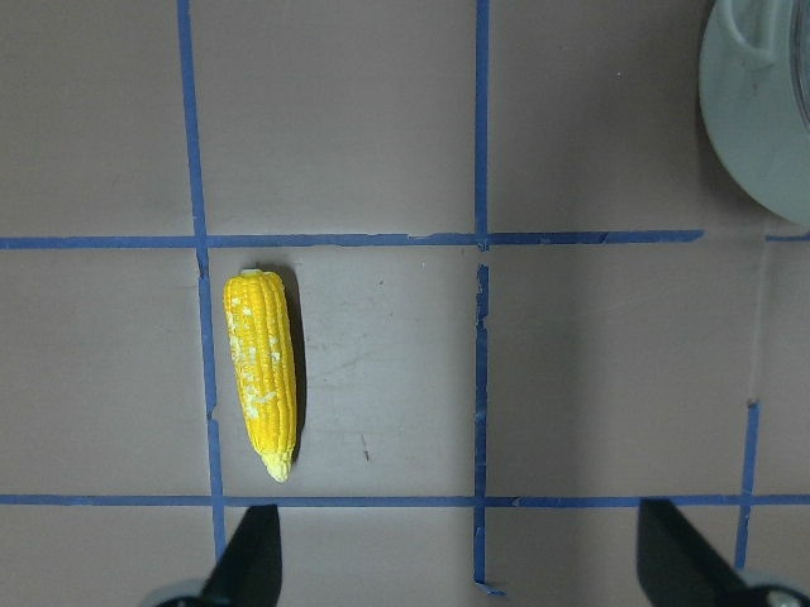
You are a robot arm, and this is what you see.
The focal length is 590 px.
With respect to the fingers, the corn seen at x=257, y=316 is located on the left.
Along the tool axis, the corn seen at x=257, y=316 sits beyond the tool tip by 0.31 meters.
